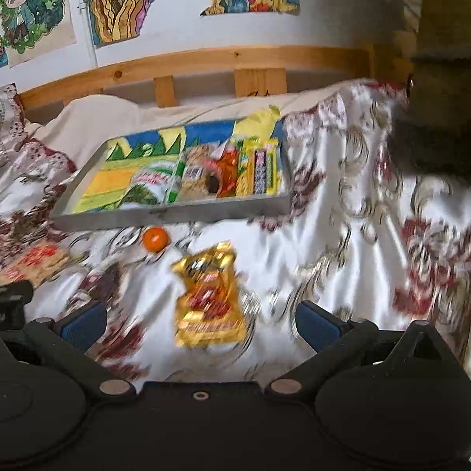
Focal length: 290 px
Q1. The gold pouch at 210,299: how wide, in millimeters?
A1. Just about 55mm.

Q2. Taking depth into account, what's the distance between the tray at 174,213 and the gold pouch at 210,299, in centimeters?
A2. I get 14cm.

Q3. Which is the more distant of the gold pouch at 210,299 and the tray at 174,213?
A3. That would be the tray.

